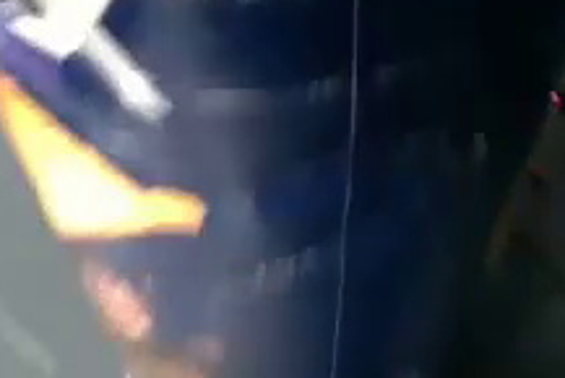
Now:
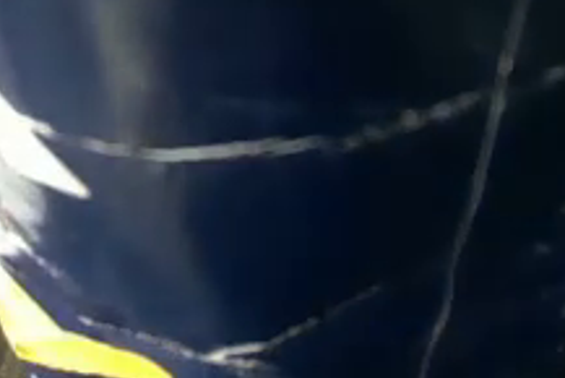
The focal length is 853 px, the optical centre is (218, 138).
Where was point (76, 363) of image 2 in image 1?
moved
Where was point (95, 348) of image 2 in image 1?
moved
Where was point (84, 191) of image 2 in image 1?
moved
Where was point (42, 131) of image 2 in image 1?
moved
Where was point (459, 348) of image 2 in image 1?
on the gripper
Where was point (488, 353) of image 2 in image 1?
on the gripper
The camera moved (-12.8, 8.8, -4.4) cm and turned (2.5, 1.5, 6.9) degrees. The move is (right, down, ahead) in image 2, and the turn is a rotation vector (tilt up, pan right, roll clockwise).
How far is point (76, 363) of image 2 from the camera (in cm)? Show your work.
Same point in image 1: it moved, so can't triangulate
Depth ≈ 7.0 cm
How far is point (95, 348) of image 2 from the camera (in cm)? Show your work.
Same point in image 1: it moved, so can't triangulate
Depth ≈ 6.8 cm
